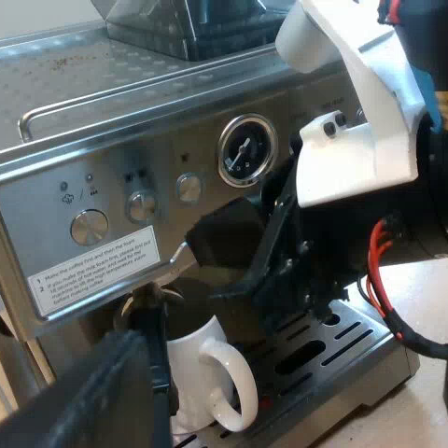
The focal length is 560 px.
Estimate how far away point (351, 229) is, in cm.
22.9
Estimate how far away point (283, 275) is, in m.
0.211
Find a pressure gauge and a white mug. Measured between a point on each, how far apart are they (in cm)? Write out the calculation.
Pressure gauge: at (247, 145), depth ≈ 33.9 cm
White mug: at (205, 364), depth ≈ 41.3 cm
Offset in the image plane ≈ 15.2 cm
Depth offset = 41.3 - 33.9 = 7.4 cm
Distance = sqrt(offset in the image plane^2 + depth offset^2) = sqrt(15.2^2 + 7.4^2) = 16.9 cm
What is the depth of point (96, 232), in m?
0.290
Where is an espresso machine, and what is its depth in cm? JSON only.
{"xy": [110, 120], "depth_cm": 27.6}
